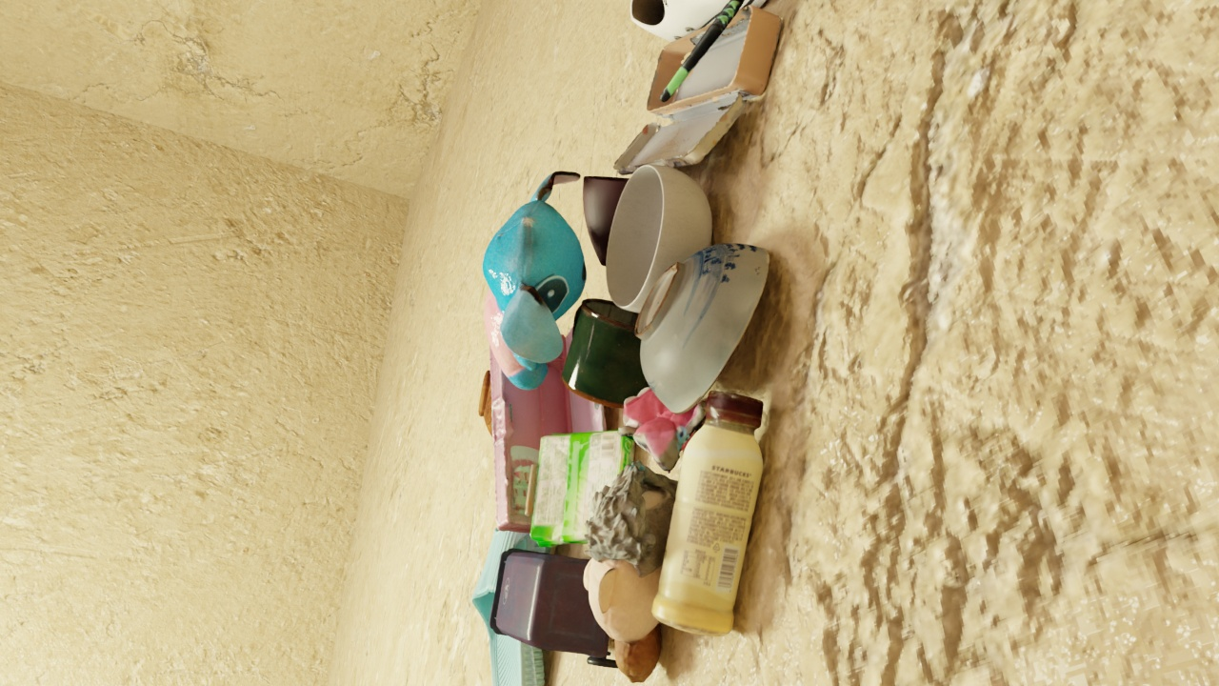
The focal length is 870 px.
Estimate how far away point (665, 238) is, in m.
0.754
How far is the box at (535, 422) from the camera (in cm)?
91.1
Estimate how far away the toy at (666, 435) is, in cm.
72.8
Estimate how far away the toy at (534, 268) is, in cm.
85.9
